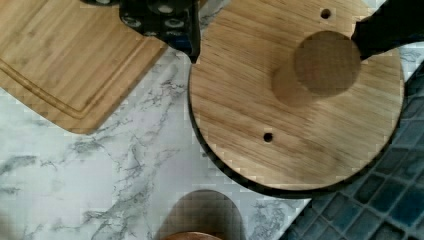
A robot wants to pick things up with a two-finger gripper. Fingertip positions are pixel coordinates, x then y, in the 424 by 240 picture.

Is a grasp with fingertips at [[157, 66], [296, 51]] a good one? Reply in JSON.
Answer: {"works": false, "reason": "finger_hits_object"}

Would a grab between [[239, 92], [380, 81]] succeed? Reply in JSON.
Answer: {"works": true}

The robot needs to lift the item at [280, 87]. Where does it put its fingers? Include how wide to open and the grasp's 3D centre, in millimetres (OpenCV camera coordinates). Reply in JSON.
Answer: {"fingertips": [[283, 31], [331, 118]], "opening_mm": 52, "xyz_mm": [48, -22, 162]}

